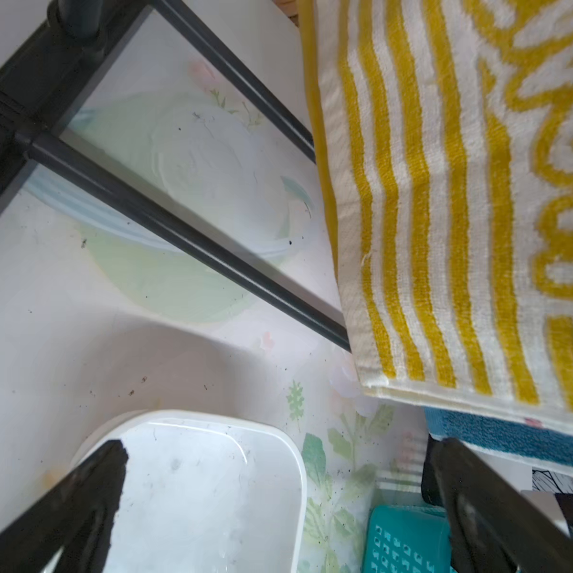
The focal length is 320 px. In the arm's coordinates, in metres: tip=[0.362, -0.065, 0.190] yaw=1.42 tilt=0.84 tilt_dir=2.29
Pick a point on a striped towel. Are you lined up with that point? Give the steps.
Striped towel: at (535, 136)
Spot straight below the gripper: (142, 379)
Gap right in the picture ≈ 0.058 m
Gap up in the picture ≈ 0.091 m
Picture right, in the arm's axes = (cos(yaw), sin(yaw)) = (cos(1.42), sin(1.42)) = (0.150, 0.989)
Picture up, in the arm's axes = (-sin(yaw), cos(yaw)) = (-0.989, 0.150)
Move = gap right × picture right + gap up × picture up = 0.058 × (0.150, 0.989) + 0.091 × (-0.989, 0.150) = (-0.081, 0.071) m
New position = tip + move = (0.362, -0.065) + (-0.081, 0.071) = (0.281, 0.006) m
Distance to move = √((-0.081)² + 0.071²) = 0.108 m
Lined up (within 0.02 m)? 0.108 ≥ 0.02, so no
